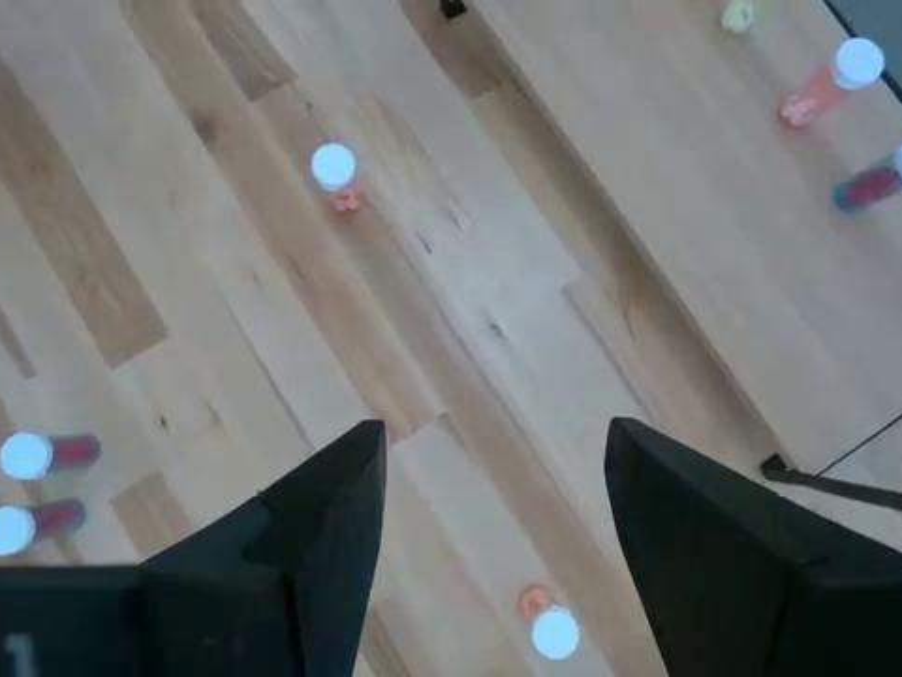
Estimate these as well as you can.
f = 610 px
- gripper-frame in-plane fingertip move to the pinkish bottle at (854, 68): 21.8 centimetres right, 8.0 centimetres up.
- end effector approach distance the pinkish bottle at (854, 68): 27.1 centimetres.
